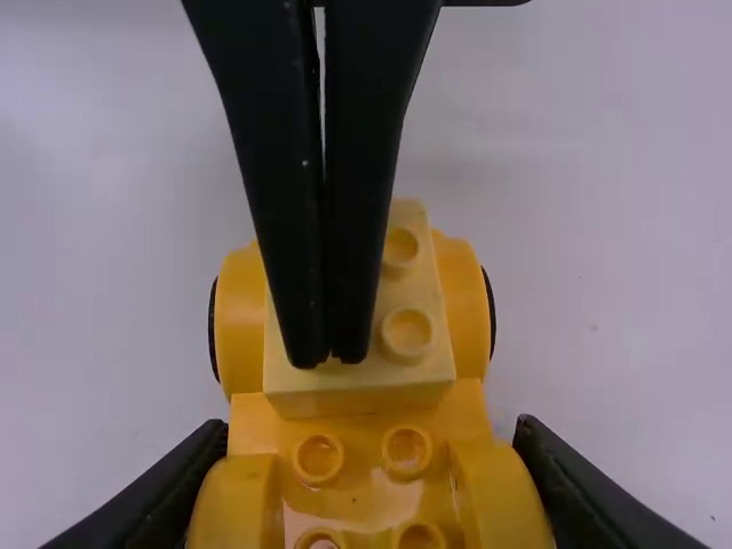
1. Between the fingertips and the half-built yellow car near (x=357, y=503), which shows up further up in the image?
The fingertips
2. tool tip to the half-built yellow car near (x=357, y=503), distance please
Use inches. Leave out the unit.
0.7
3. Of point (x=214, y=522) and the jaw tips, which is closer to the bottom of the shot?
Point (x=214, y=522)
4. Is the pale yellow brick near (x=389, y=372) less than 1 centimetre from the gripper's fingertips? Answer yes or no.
No
